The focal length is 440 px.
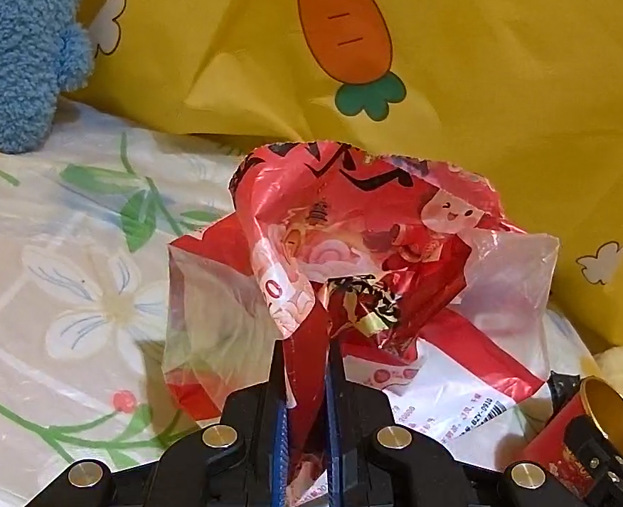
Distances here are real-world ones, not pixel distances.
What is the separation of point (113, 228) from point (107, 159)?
0.251 feet

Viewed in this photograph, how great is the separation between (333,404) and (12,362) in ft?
0.504

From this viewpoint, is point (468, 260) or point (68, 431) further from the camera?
point (68, 431)

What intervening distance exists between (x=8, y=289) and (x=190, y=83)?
199mm

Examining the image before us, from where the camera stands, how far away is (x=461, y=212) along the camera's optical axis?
0.124 metres

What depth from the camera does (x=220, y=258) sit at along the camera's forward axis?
0.131 metres

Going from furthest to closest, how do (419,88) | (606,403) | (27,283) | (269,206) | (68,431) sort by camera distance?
(419,88), (606,403), (27,283), (68,431), (269,206)

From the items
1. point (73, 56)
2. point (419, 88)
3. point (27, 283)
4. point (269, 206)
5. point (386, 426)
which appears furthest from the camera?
point (419, 88)

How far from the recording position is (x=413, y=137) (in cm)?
40.2

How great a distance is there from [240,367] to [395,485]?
67mm

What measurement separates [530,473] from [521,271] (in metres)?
0.085

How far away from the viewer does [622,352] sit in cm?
45.7

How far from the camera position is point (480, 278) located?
12.9 centimetres

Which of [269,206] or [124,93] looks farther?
[124,93]

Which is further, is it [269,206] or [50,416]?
[50,416]

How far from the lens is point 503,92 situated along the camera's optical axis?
34.1 cm

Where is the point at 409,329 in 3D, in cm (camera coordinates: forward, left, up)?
(12.8, -3.0, -2.3)

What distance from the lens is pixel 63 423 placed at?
14.9cm

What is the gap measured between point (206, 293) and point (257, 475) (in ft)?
0.244

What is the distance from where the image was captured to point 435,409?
0.452ft

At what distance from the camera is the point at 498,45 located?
32.6 centimetres

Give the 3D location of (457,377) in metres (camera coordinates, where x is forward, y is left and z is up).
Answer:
(0.141, -0.051, -0.043)

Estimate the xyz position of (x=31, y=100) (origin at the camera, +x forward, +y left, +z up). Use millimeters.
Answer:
(243, 195, 107)
